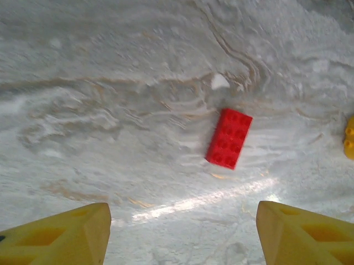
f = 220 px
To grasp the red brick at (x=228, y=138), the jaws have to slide right.
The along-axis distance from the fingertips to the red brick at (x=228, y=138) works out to 14.6 centimeters.
